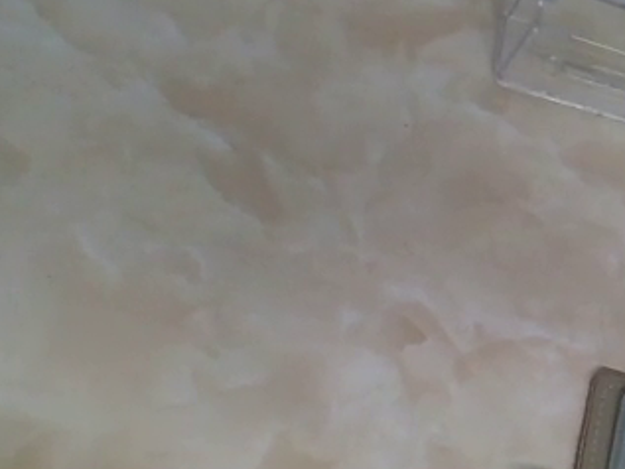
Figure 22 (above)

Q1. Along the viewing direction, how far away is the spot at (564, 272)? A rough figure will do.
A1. 24 cm.

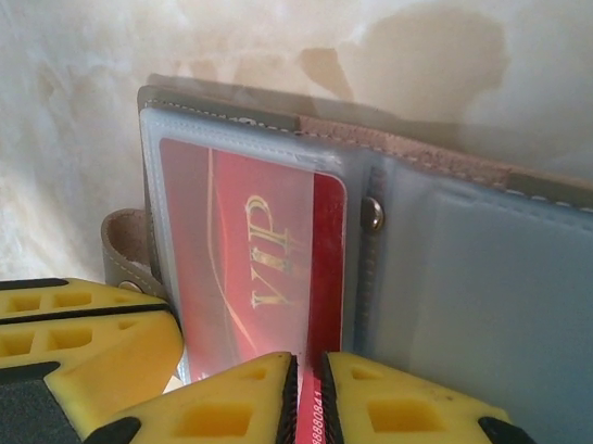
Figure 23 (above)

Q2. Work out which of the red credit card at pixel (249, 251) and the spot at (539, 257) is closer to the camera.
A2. The spot at (539, 257).

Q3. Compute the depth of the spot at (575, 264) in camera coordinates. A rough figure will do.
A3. 6 cm.

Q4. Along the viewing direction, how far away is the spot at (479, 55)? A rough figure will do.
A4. 6 cm.

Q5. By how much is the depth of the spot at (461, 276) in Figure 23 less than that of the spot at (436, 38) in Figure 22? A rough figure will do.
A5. 18 cm.

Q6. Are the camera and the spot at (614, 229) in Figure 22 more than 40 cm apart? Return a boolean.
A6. False

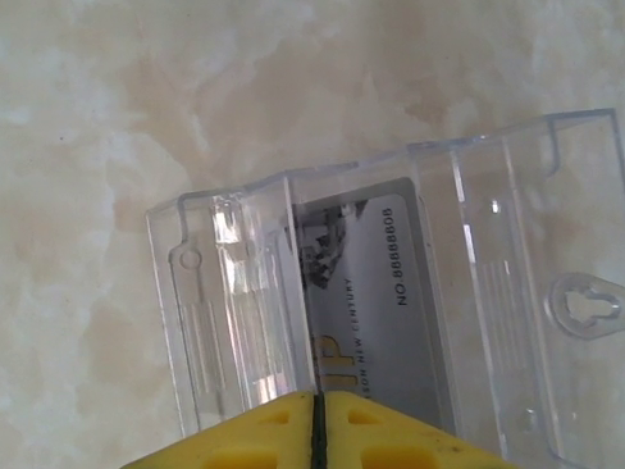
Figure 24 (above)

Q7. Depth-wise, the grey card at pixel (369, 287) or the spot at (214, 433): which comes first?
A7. The spot at (214, 433).

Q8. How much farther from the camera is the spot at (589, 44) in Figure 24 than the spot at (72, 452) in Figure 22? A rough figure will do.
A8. 6 cm.

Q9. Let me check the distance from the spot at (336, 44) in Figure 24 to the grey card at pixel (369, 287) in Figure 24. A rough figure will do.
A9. 12 cm.

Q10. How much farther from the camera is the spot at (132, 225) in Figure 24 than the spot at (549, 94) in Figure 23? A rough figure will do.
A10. 11 cm.

